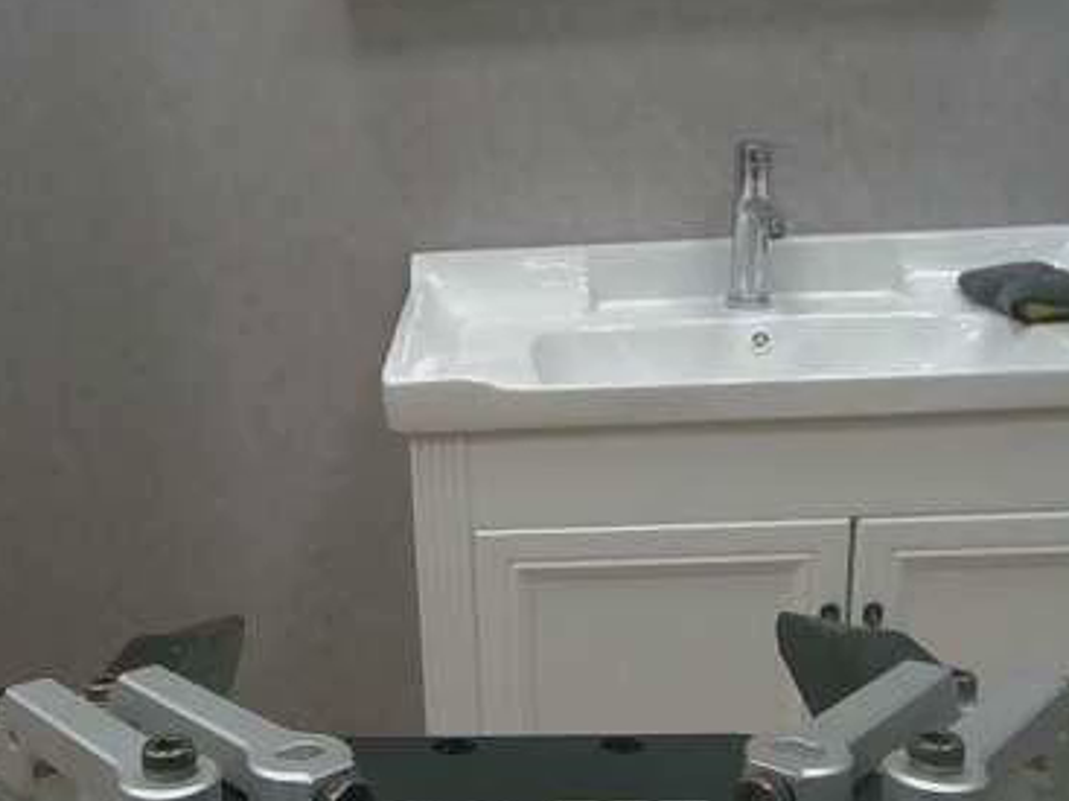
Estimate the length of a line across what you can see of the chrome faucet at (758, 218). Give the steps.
Physical size ≈ 18.9 cm
Edges: (755, 308), (762, 142)
Size in the image = √((762 − 755)² + (308 − 142)²) = 166 px
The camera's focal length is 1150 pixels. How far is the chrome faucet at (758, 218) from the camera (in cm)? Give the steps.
Depth = focal length × physical size / size in the image = 1150 × 18.9 / 166 = 130.9 cm
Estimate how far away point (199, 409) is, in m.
1.468
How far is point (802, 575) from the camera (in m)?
1.002
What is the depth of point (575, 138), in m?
1.356
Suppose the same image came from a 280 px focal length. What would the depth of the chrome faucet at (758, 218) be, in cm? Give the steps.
Depth = focal length × physical size / size in the image = 280 × 18.9 / 166 = 31.9 cm
